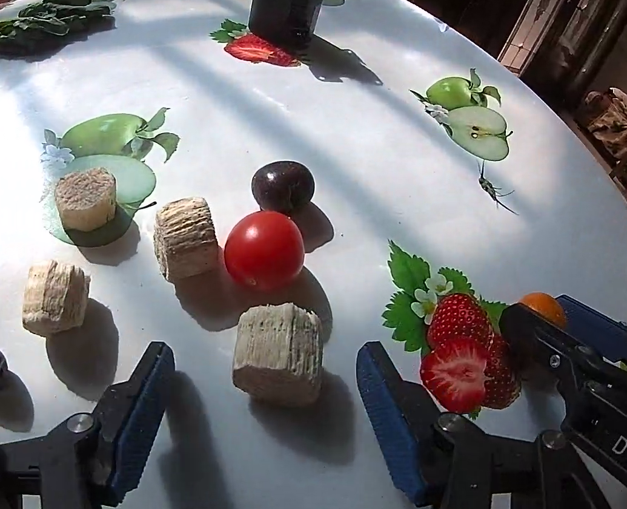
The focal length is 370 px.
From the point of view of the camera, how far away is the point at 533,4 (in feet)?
5.56

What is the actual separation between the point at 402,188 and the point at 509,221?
0.08 metres

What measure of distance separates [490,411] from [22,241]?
213 mm

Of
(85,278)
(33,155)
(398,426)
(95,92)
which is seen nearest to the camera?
(398,426)

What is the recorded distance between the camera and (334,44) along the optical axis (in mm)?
289

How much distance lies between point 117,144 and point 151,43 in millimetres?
121

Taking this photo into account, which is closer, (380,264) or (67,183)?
(67,183)

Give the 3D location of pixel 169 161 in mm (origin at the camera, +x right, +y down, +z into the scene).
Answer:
(-69, -45, 166)

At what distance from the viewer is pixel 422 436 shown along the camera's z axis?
74 millimetres

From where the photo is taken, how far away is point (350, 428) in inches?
4.81

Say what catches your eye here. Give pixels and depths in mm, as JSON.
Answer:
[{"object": "dark canister", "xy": [283, 5], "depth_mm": 239}, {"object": "pale ribbed chunk", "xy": [277, 353], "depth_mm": 101}, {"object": "fruit-print table", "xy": [327, 115], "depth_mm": 219}, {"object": "dark plum", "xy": [283, 186], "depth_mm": 151}, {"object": "red tomato", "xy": [265, 249], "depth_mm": 126}]

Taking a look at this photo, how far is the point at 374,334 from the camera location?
0.14 metres

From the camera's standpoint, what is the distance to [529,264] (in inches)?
7.71

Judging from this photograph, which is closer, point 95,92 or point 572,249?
point 95,92

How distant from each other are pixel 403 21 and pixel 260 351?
361 millimetres

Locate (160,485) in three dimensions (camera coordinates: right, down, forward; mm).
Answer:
(-46, 74, 94)

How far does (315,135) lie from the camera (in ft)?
0.67

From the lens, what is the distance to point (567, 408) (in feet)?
0.33
